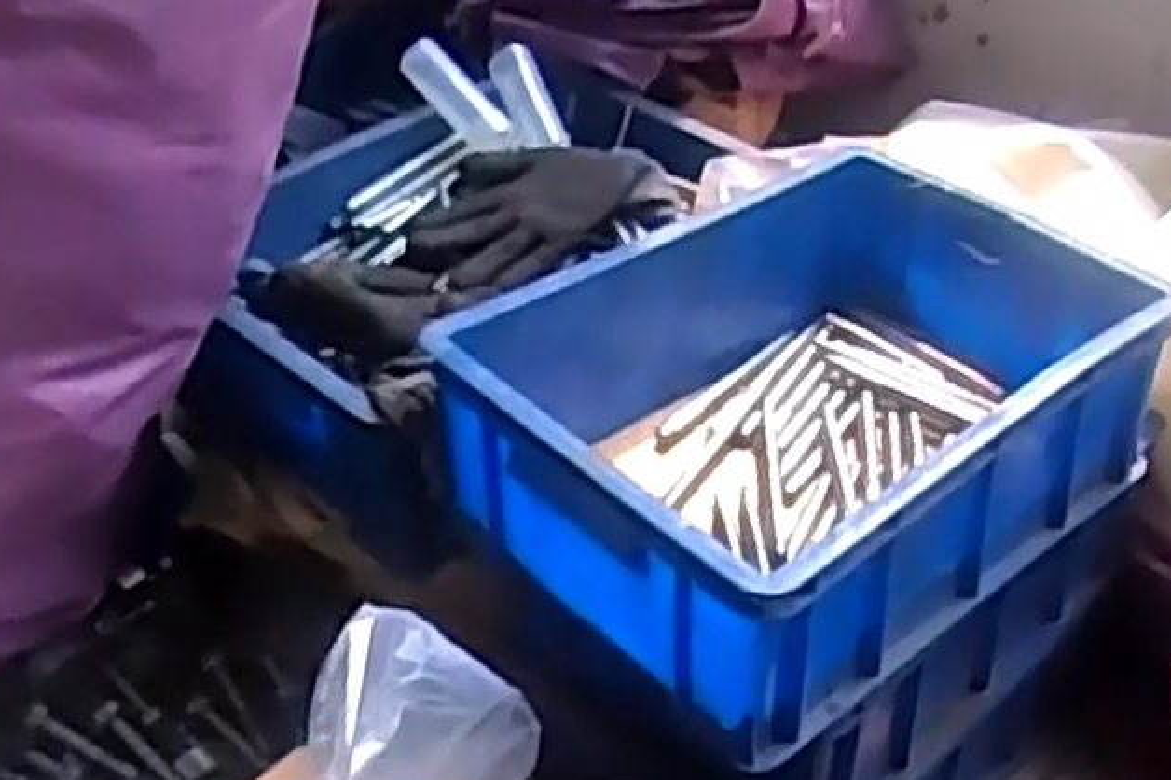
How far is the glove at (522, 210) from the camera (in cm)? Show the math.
Edge pixels: (414, 268), (637, 151)
True size ≈ 19.2 cm
Size in pixels = √((637 − 414)² + (268 − 151)²) = 252 px
Focal length ≈ 1460 px
Depth = focal length × true size ÷ size in pixels = 1460 × 19.2 ÷ 252 = 111.2 cm
